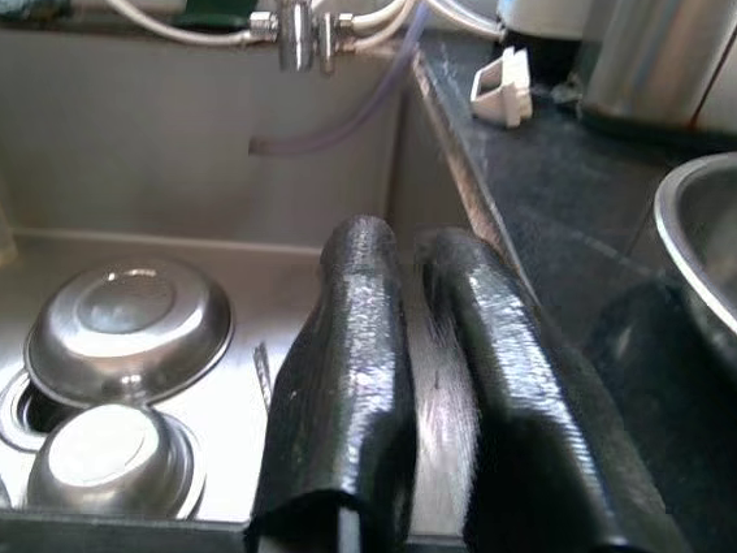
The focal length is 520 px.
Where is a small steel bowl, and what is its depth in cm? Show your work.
Position in the image: (134, 328)
Endpoints: (29, 336), (230, 326)
Size in the image = √((230 - 29)² + (336 - 326)²) = 201 px
Actual size ≈ 17.6 cm
Distance = focal length · actual size / size in the image = 520 · 17.6 / 201 = 45.5 cm
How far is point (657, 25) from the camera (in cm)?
27.6
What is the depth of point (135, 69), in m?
0.474
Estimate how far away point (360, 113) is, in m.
0.486
